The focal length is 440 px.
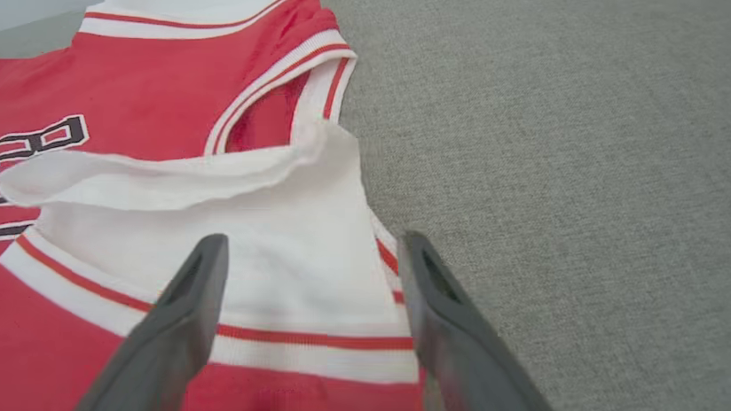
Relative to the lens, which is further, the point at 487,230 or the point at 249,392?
the point at 487,230

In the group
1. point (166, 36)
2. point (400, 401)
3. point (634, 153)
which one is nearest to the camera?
point (400, 401)

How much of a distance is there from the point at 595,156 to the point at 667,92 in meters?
0.055

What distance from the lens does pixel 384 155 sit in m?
0.190

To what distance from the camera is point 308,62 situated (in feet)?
0.706

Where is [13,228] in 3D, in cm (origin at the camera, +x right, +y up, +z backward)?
(-15.5, -1.0, -17.6)

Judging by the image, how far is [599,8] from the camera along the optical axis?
0.253 m

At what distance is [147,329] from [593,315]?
0.430 feet

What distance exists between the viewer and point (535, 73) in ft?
0.712

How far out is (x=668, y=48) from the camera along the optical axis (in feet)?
0.732

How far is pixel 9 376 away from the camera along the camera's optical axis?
0.136 meters

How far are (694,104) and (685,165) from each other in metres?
0.039

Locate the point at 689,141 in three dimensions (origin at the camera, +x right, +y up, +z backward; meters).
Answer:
(0.128, 0.025, -0.182)

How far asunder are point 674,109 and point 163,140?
0.225 m

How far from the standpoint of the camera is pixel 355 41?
250mm

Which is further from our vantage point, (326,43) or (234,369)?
(326,43)

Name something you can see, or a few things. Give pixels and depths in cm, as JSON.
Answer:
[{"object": "white sleeve", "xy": [255, 238], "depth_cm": 15.4}]

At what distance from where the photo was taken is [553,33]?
239 millimetres
